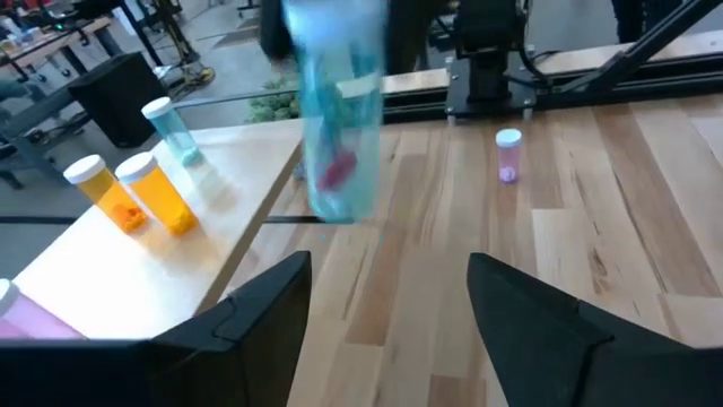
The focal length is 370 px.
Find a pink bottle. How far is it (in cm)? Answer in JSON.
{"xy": [508, 156], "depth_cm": 41.6}
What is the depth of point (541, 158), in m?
0.451
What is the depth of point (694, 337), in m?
0.269
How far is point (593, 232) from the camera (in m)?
0.356
